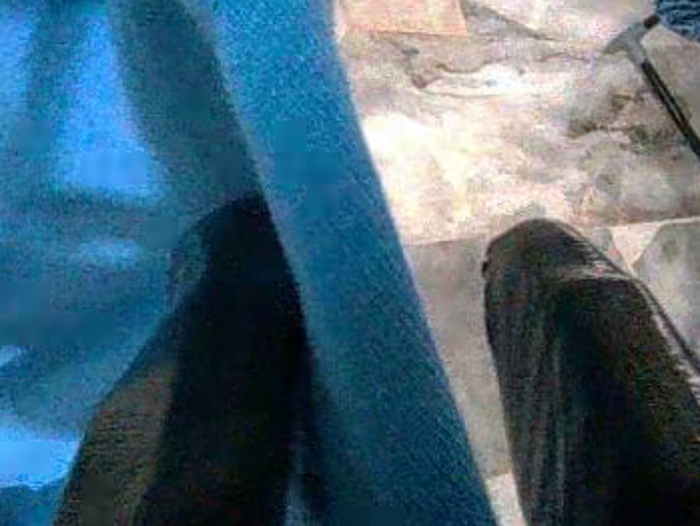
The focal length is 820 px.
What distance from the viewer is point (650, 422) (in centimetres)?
6.1

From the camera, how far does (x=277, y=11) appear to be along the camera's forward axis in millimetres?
68

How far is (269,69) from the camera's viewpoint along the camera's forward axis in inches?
2.66

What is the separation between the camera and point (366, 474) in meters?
0.068

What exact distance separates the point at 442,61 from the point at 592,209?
0.298 metres

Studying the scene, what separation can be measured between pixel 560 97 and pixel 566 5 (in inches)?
6.33

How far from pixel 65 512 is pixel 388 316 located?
0.097 feet

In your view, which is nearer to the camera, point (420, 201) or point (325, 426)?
point (325, 426)

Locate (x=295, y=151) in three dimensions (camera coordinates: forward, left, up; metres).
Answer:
(0.068, 0.005, 0.009)

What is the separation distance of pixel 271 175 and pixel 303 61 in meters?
0.010

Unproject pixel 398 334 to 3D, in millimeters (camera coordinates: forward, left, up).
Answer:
(68, -4, -6)

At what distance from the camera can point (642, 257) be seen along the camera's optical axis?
3.807ft

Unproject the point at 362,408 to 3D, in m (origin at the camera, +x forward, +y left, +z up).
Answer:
(0.067, -0.001, -0.012)

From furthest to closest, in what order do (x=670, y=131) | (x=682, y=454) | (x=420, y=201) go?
(x=670, y=131), (x=420, y=201), (x=682, y=454)

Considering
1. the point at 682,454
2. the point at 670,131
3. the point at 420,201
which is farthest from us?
the point at 670,131

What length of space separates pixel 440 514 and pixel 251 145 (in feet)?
0.113

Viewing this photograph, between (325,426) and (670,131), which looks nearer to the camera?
(325,426)

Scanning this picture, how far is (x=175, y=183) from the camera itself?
0.304ft

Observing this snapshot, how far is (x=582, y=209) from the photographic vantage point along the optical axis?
1136mm

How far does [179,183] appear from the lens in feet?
0.302

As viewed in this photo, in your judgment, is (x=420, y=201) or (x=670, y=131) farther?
(x=670, y=131)

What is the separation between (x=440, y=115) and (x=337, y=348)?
1.028 metres

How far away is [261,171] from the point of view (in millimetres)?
70
